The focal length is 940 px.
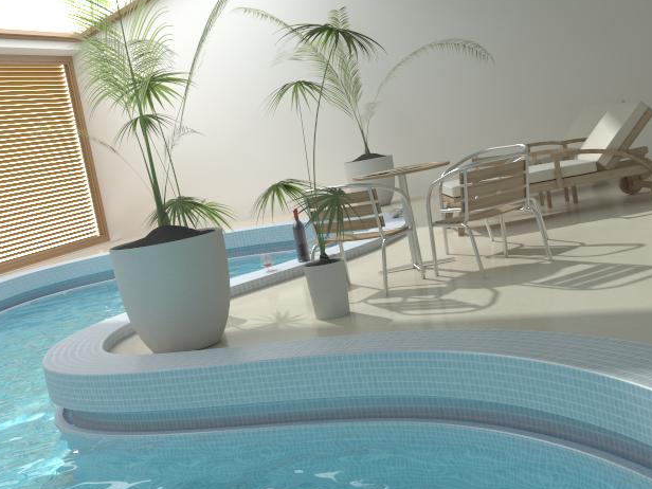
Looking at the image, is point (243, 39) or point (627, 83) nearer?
point (627, 83)

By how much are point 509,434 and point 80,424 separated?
8.12 ft

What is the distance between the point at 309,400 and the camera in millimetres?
4469

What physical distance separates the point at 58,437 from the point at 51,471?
1.90 feet

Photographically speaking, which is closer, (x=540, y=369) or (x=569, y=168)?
(x=540, y=369)

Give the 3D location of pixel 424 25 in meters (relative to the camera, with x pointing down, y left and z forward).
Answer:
(-2.99, -1.35, 12.95)

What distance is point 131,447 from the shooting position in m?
4.54

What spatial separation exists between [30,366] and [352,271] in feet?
8.42

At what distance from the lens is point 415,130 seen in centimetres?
1324

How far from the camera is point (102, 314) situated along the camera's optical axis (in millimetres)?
9045

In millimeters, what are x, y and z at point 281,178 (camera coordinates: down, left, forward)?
(-988, 674, 14035)

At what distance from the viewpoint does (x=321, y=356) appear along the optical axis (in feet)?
14.1

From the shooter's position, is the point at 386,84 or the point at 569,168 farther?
the point at 386,84

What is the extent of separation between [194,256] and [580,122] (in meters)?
6.57

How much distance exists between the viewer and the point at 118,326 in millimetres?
6093

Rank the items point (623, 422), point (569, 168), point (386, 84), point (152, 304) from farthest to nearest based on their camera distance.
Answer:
1. point (386, 84)
2. point (569, 168)
3. point (152, 304)
4. point (623, 422)

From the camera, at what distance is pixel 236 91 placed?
553 inches

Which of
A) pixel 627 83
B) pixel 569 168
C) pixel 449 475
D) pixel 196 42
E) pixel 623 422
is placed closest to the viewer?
pixel 623 422

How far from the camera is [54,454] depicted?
4.64m

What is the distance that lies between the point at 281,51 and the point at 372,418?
10102 millimetres

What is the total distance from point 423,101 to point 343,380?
9.32 m

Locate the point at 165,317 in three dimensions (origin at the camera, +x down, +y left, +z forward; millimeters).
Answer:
(398, 881, 5121)

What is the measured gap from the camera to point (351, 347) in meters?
4.33
